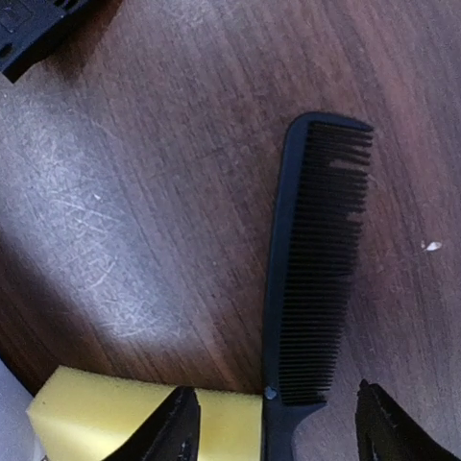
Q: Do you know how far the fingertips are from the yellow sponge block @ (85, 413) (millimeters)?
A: 68
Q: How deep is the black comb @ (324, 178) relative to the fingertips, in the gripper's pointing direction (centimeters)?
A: 3.1
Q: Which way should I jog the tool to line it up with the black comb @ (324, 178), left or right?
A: right
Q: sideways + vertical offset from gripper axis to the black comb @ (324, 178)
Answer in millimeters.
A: 13 to the right; 62 up
